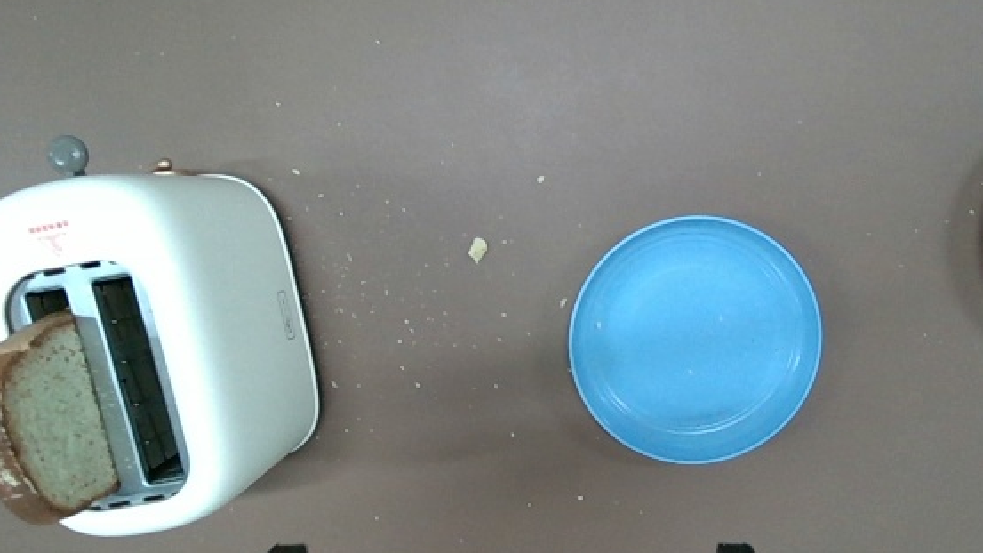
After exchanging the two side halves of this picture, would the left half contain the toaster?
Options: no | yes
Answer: no
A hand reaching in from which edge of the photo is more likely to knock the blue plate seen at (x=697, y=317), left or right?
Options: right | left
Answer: right
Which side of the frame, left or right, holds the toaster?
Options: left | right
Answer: left
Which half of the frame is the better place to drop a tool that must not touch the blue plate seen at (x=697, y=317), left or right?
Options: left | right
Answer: left
